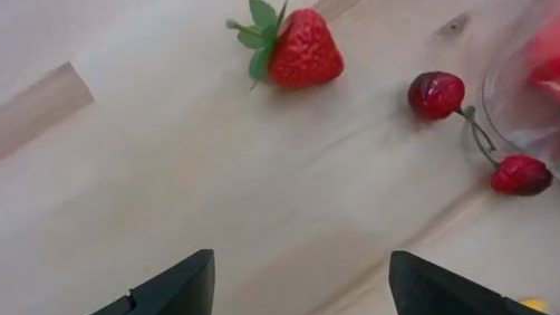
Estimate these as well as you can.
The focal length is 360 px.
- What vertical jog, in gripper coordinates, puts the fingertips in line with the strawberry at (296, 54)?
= 6.2 centimetres up
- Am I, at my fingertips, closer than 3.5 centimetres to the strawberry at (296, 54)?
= No
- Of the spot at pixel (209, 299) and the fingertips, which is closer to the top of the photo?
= The fingertips
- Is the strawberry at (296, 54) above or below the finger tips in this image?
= Above
